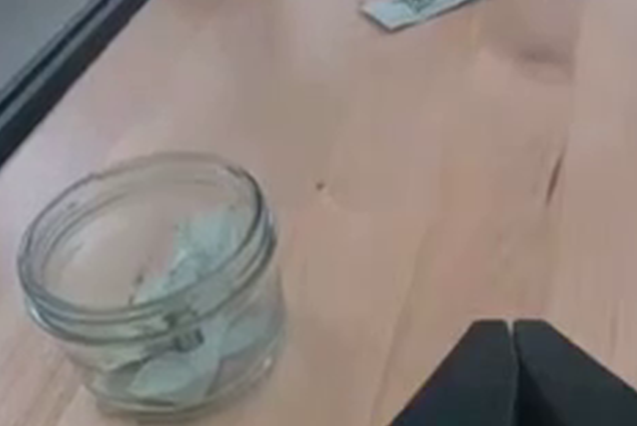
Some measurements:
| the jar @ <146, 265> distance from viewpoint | 10.7 inches. |
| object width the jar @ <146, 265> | 2.5 inches. |
